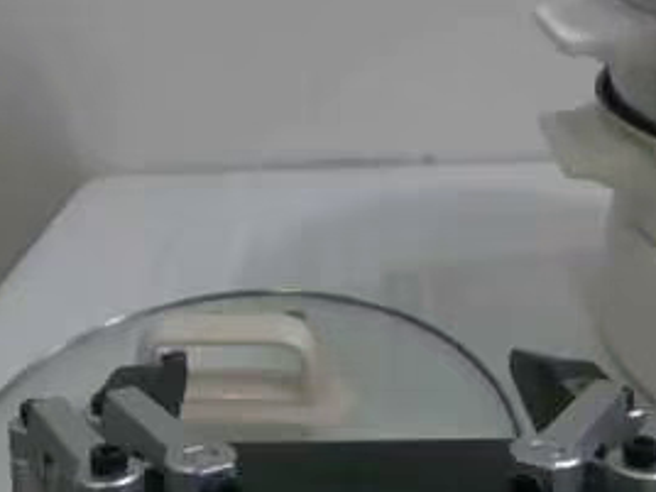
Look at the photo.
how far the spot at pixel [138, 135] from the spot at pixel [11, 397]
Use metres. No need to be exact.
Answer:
0.34m or so.
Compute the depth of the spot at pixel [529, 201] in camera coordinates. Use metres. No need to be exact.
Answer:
0.66m.
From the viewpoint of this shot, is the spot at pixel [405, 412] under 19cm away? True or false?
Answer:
False.
